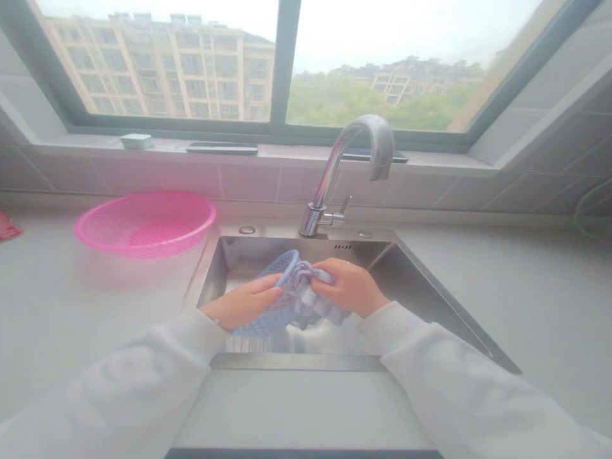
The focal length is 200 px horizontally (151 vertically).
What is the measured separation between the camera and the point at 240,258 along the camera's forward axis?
0.565 m

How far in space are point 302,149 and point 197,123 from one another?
0.314 metres

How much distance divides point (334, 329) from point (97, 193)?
0.805 m

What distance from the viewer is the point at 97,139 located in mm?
432

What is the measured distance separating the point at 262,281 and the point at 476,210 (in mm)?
669

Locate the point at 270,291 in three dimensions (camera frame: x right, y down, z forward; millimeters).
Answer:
(-53, 121, 288)

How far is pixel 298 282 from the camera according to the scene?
33.1 centimetres

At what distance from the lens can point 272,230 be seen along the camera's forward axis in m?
1.352

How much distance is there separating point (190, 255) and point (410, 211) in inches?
23.36

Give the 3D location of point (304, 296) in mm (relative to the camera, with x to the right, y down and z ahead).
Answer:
(-4, 137, 316)

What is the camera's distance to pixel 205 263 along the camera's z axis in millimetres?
390

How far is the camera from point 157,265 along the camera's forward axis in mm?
361

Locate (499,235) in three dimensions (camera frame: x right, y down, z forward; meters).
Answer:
(0.530, 0.022, 0.699)

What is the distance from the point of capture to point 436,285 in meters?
0.479

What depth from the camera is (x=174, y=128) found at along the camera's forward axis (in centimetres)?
50.9

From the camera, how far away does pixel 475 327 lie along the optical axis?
0.396 meters
